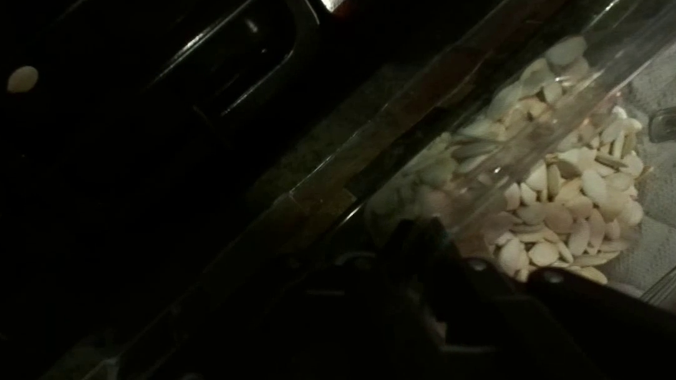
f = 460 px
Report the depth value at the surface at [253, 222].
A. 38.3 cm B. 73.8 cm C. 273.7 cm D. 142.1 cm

A.

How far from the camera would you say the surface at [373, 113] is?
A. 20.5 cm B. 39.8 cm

B.

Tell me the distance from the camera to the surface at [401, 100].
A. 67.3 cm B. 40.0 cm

B.

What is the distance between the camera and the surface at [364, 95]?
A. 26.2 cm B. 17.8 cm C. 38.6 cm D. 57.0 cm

C.

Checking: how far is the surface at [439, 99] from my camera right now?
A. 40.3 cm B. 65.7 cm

A.

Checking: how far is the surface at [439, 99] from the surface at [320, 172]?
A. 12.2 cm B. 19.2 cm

A.

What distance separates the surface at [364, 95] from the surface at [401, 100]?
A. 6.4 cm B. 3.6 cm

B.

